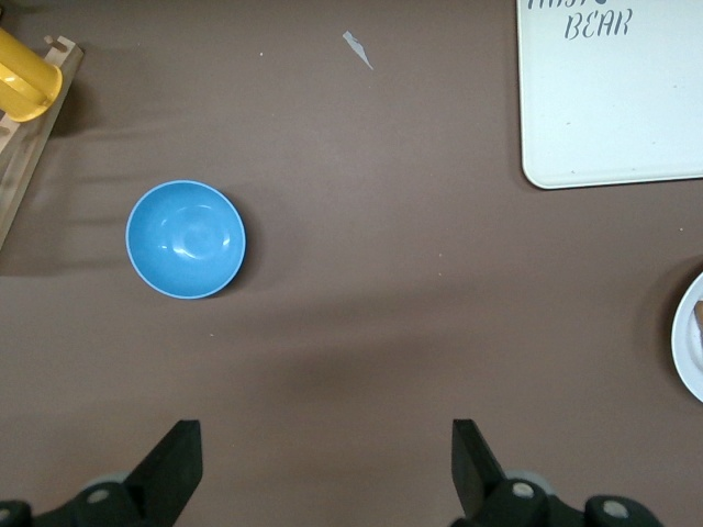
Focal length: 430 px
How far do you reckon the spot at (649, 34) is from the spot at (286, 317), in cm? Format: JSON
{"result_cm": 56.7}
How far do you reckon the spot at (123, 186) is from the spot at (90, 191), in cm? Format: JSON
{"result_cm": 4.1}
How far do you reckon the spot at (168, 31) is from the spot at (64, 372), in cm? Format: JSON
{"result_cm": 44.8}
